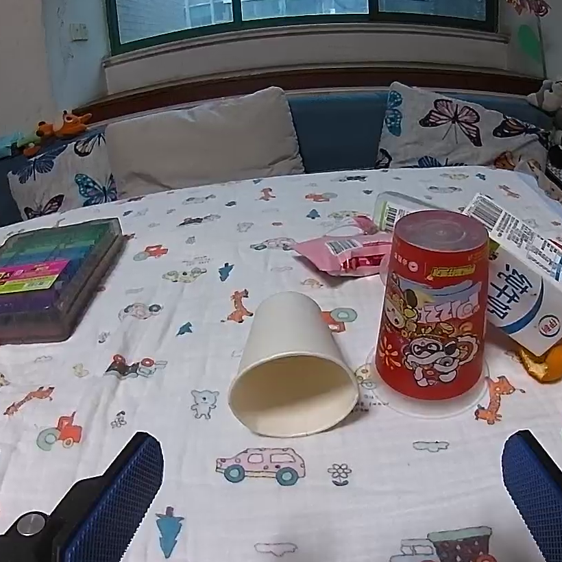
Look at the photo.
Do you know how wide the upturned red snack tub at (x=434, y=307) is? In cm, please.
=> 6.2 centimetres
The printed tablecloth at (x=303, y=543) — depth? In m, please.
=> 0.201 metres
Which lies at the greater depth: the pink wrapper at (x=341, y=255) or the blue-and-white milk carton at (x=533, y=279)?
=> The pink wrapper
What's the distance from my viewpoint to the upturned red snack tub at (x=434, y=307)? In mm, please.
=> 230 millimetres
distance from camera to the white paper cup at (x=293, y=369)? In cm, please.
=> 25.6 centimetres
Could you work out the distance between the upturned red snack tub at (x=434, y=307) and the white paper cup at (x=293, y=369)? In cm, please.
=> 9.2 centimetres
